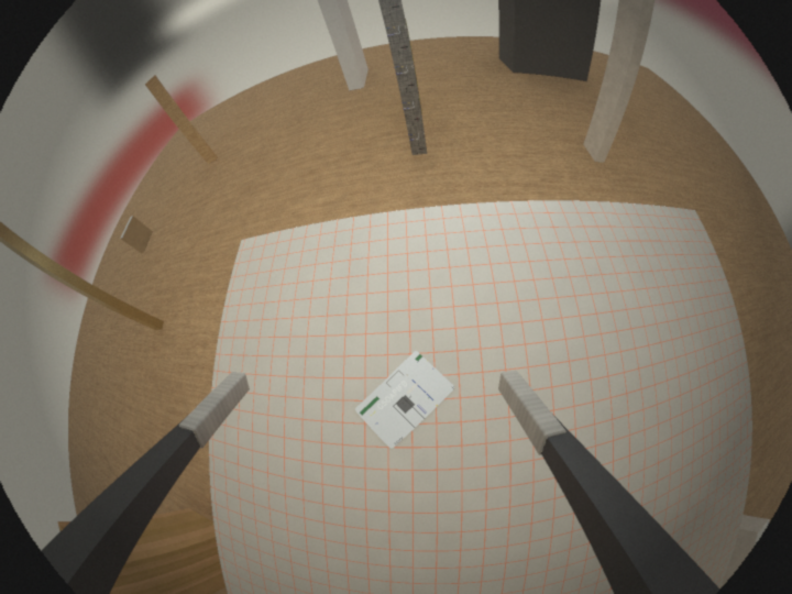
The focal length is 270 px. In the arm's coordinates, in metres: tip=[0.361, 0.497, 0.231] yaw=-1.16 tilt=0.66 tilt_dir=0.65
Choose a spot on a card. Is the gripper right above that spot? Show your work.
Card: at (404, 399)
Spot straight below the gripper: (415, 398)
Offset right in the image ≈ -0.011 m
Offset up in the image ≈ -0.001 m
Image right, in the arm's axes = (cos(yaw), sin(yaw)) = (cos(-1.16), sin(-1.16)) = (0.399, -0.917)
Image up, in the arm's axes = (-sin(yaw), cos(yaw)) = (0.917, 0.399)
Move = offset right × image right + offset up × image up = -0.011 × (0.399, -0.917) + (-0.001) × (0.917, 0.399) = (-0.005, 0.010) m
New position = tip + move = (0.361, 0.497) + (-0.005, 0.010) = (0.356, 0.507) m
Distance to move = √((-0.005)² + 0.010²) = 0.011 m
Lined up (within 0.02 m)? 0.011 < 0.02, so yes
